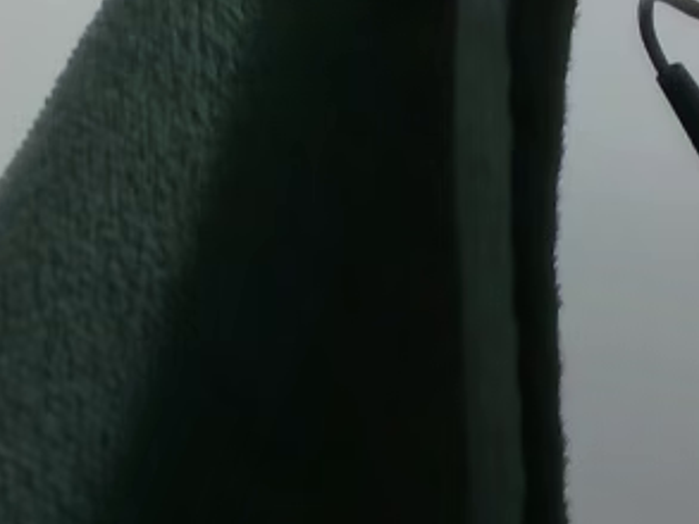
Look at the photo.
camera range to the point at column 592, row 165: 0.802 m.
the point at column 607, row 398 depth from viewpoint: 0.804 m.
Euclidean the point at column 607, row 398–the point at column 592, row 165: 0.128 m.
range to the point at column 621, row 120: 0.802 m.
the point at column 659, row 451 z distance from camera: 0.805 m.
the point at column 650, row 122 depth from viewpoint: 0.803 m.
